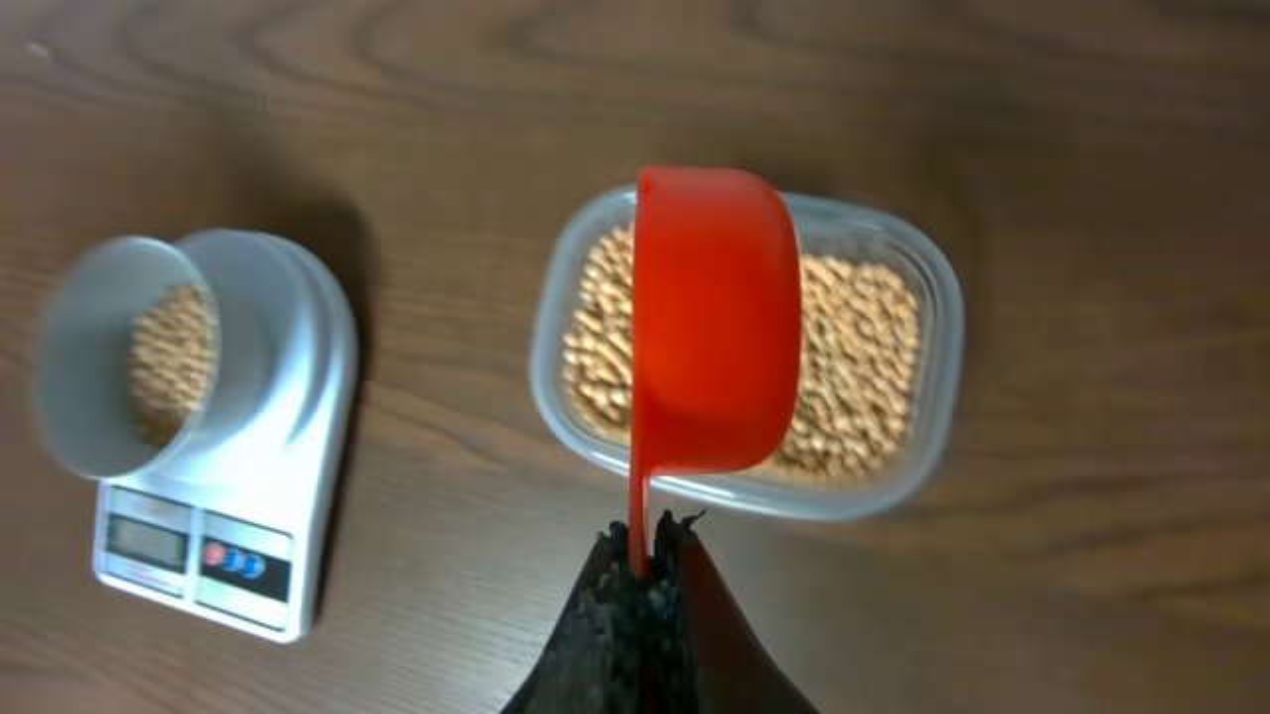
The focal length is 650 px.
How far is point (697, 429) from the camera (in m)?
0.103
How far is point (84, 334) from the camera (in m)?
0.342
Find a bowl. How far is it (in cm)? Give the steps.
Location: (122, 278)
Opposite edges: (50, 303), (226, 439)
Size in the image = sqrt((226 - 50)^2 + (439 - 303)^2) = 222 px
Physical size ≈ 11.8 cm
Depth = focal length * physical size / size in the image = 650 * 11.8 / 222 = 34.5 cm
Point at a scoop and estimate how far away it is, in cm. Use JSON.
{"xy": [717, 318], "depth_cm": 10.3}
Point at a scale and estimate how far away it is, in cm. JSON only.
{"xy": [209, 532], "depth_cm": 36.3}
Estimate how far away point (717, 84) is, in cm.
33.9
